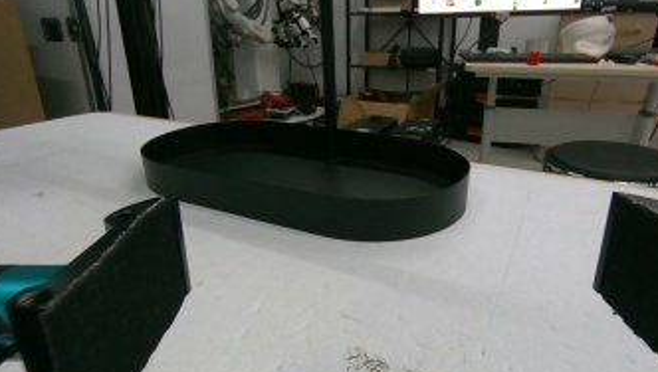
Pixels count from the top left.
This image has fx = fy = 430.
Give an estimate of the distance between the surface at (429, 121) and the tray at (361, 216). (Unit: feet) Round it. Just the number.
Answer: 6
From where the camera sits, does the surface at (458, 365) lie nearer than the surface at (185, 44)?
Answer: yes
